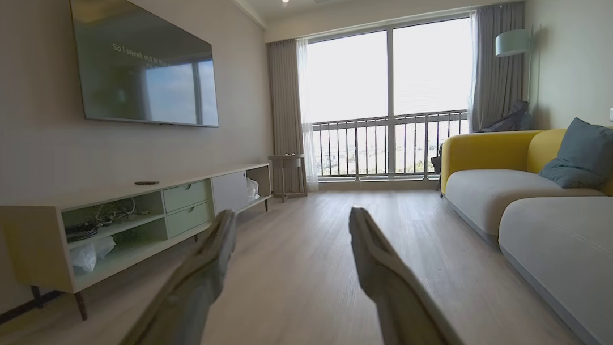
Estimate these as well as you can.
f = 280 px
How far is the wall TV near [144, 81] from me, looking through this camera? Use a full sentence. Answer: The picture puts the wall TV near [144, 81] at a depth of 5.6 feet.
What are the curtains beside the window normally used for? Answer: Curtains are normally used to block light and give privacy.
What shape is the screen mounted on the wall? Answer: The screen on the wall is rectangular.
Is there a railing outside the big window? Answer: Yes, there is a dark railing outside the window.
Which one is farther, camera-wise: the point at [463, 136] or the point at [19, 316]? Use a full sentence. Answer: Of the point at [463, 136] and the point at [19, 316], the more distant from the viewpoint is the point at [463, 136].
I need the depth offset of the point at [356, 146] relative to the point at [31, 125], please. Use a full sentence. Answer: Along the optical axis, the point at [356, 146] is offset behind the point at [31, 125] by 8.4 feet.
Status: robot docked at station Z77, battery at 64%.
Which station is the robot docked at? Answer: The robot is docked at station Z77.
